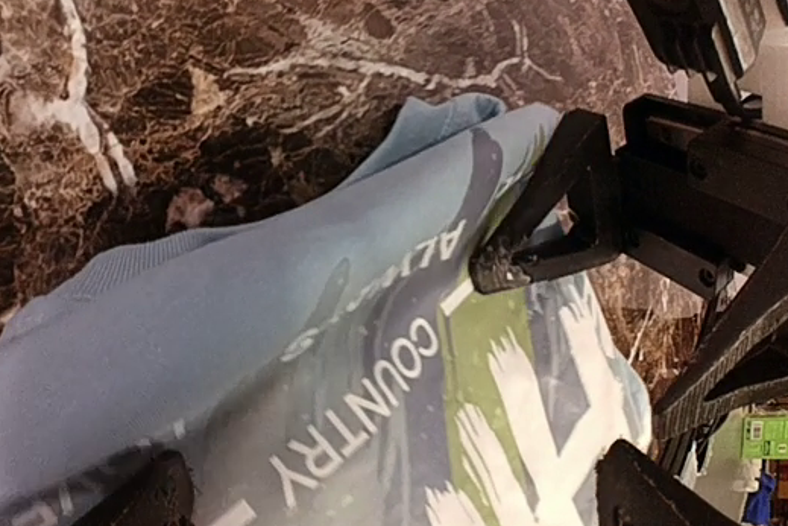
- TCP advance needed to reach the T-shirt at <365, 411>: 3 cm.
